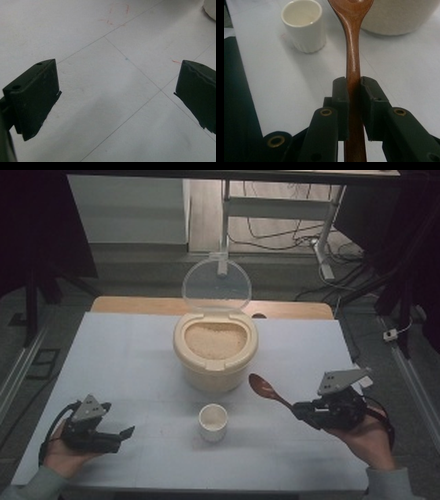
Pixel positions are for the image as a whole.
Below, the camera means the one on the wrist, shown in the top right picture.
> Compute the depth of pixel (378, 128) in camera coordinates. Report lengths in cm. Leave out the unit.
7.3
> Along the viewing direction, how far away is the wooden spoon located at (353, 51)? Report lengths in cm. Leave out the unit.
10.0
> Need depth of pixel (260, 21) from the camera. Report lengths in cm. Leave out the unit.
32.1
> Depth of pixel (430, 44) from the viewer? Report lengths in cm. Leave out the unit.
25.8
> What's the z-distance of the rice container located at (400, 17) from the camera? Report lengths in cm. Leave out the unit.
21.4
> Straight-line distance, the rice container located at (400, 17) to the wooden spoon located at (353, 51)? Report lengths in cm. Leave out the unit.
16.3
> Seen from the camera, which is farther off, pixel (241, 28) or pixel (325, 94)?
pixel (241, 28)
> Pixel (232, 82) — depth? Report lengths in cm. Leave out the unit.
33.9
